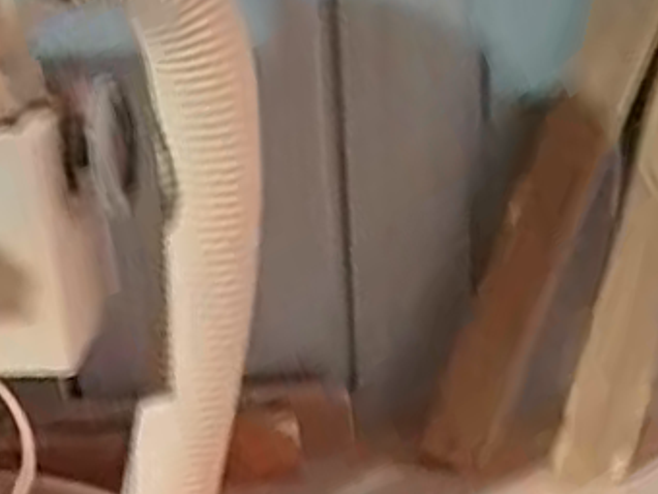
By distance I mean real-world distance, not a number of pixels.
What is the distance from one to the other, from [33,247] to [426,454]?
0.941 m

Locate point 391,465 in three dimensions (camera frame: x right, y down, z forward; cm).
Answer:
(10.2, 36.6, 200.8)

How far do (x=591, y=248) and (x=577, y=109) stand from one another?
8.88 inches

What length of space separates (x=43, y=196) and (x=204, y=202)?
206 millimetres

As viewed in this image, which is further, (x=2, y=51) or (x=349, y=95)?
(x=349, y=95)

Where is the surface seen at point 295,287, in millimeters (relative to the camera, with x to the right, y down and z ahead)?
(-75, 88, 2552)

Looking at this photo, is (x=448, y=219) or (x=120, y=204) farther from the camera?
(x=448, y=219)

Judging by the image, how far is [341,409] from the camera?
6.814ft

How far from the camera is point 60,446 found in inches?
78.04

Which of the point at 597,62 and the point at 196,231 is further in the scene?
the point at 597,62

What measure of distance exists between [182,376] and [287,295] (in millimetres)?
1054

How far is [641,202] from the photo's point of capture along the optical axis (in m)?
1.885

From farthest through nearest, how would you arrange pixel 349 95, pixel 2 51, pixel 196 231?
pixel 349 95
pixel 196 231
pixel 2 51

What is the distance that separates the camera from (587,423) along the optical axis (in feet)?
6.481

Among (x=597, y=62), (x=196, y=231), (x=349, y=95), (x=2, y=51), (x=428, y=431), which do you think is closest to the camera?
(x=2, y=51)

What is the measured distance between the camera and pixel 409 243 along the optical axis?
2.485 meters

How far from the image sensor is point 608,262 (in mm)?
1910

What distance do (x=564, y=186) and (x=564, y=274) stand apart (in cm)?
14.1

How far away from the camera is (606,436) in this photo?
1.969 m

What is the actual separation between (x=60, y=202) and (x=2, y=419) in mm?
928

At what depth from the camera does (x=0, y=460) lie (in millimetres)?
2002

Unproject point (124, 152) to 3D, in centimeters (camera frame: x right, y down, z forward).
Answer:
(-25.1, -11.7, 142.7)

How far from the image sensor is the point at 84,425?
199.6cm
